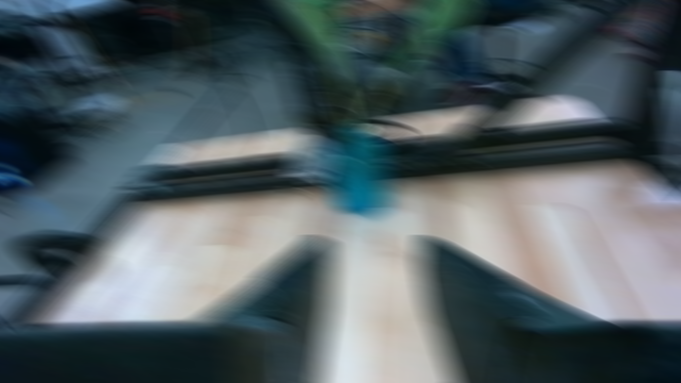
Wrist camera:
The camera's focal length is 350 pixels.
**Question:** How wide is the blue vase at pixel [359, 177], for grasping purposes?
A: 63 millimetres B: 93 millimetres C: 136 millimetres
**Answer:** A: 63 millimetres

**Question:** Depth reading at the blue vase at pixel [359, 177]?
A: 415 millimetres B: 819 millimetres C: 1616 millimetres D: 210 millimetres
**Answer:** A: 415 millimetres

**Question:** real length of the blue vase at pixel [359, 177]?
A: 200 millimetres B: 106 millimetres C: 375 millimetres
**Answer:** B: 106 millimetres

